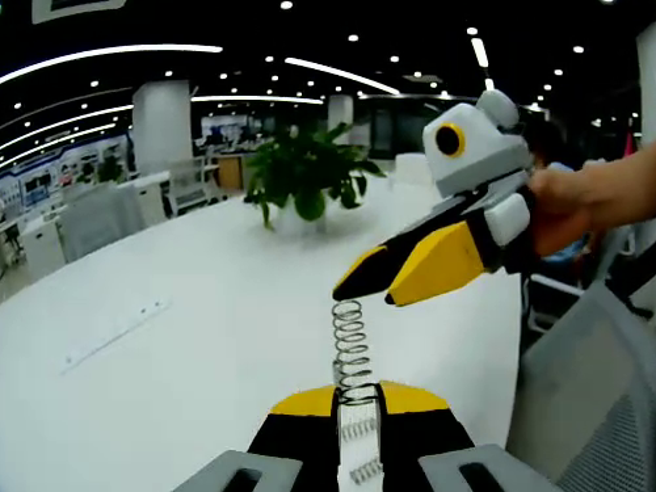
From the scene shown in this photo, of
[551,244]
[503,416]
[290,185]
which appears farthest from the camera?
[290,185]

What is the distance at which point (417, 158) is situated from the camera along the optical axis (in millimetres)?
1478

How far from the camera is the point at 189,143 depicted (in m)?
4.871

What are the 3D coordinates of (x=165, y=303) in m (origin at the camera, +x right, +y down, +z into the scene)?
(-0.325, 0.110, 0.479)

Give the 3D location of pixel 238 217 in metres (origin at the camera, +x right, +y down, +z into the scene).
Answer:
(-0.327, -0.106, 0.973)

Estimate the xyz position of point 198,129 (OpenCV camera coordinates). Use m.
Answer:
(-2.800, -2.499, 5.137)

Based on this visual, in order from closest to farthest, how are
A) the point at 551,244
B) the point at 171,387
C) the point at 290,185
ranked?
the point at 551,244 → the point at 171,387 → the point at 290,185

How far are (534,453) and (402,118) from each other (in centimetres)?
605.1

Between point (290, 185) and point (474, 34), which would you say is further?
point (474, 34)

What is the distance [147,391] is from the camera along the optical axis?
0.283 metres

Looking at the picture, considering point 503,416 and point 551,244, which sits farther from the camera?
point 503,416

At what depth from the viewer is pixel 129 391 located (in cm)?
27.6

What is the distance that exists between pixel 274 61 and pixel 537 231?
5748 millimetres

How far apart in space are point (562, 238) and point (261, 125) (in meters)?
6.644

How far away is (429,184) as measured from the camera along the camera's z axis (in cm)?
142.3

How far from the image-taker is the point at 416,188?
1336 millimetres

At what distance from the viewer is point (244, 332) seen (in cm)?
40.8

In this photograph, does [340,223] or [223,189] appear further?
[223,189]

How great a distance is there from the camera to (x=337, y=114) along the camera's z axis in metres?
5.582

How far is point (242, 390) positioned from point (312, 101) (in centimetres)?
689.9

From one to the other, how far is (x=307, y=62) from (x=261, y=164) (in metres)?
4.938

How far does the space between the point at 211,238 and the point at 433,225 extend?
745 mm

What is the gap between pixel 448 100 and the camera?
4998 mm
